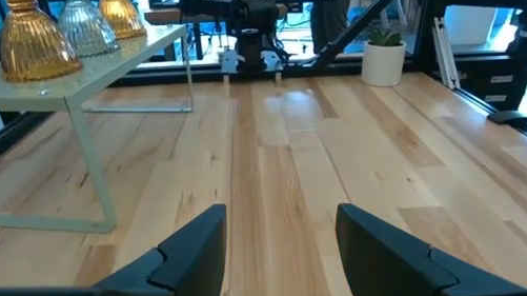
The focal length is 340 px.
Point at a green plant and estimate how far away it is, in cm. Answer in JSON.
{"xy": [384, 38], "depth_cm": 65.5}
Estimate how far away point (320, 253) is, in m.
0.30
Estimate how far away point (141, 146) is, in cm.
49.1
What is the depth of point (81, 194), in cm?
39.6
